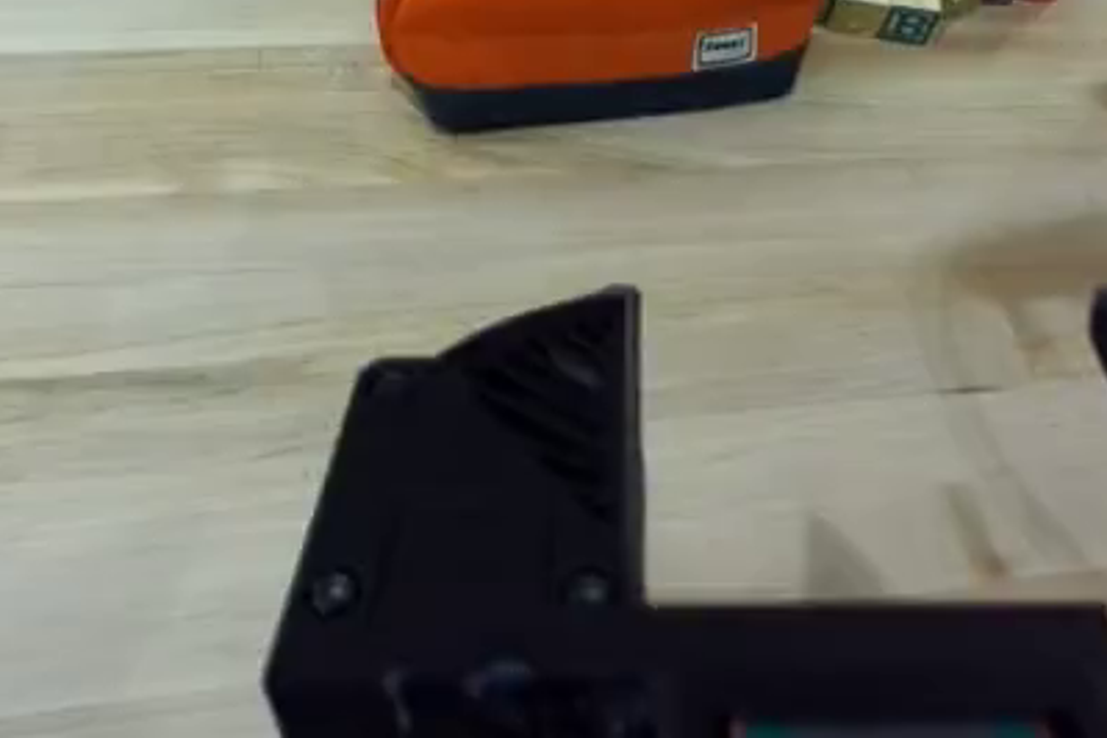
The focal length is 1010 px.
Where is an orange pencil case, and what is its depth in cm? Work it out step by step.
Position in the image: (597, 18)
Edges: (379, 43), (817, 18)
Size in pixels = sqrt((817 - 379)^2 + (43 - 18)^2) = 439 px
Actual size: about 23.1 cm
Distance from the camera = focal length * actual size / size in pixels = 1010 * 23.1 / 439 = 53.1 cm
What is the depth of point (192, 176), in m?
0.507
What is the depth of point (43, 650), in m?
0.395
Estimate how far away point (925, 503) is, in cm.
47.1
